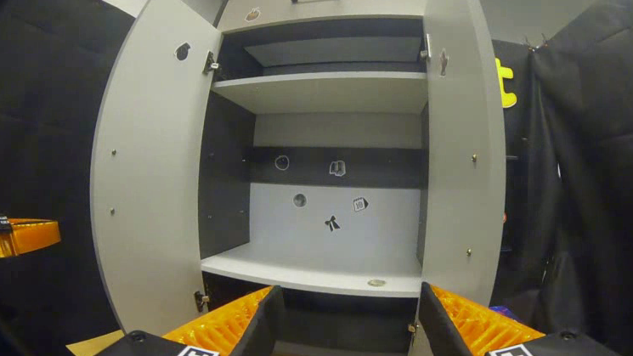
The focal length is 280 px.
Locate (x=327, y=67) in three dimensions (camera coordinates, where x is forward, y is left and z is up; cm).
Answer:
(72.7, -2.4, 36.1)

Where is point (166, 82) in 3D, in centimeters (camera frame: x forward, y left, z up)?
(43.8, 29.7, 20.3)

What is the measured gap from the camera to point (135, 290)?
38.2 cm

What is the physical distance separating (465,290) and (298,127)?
69.1 centimetres

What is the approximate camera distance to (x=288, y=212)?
0.820 m

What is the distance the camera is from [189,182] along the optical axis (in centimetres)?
54.0

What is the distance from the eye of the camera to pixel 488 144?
0.641 feet

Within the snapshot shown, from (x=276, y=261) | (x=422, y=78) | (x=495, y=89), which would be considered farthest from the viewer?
(x=276, y=261)

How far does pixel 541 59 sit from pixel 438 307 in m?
1.243

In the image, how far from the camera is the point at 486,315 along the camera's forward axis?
0.296 feet

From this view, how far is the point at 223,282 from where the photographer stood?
57.7cm

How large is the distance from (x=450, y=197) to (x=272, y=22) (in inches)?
20.16

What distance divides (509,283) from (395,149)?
2.540ft

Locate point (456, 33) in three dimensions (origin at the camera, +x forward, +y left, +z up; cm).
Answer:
(24.9, -16.0, 19.7)

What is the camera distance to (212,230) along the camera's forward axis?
63.1 centimetres

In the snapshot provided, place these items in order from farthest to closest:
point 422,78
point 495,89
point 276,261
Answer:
point 276,261 → point 422,78 → point 495,89

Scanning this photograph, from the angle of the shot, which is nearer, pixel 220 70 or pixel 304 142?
pixel 220 70

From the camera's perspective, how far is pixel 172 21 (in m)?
0.395

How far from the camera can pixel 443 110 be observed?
344 mm

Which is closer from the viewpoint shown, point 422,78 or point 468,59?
point 468,59

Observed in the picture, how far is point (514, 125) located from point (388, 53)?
2.100ft

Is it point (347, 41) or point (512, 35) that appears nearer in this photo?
point (347, 41)

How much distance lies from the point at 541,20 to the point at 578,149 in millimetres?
755
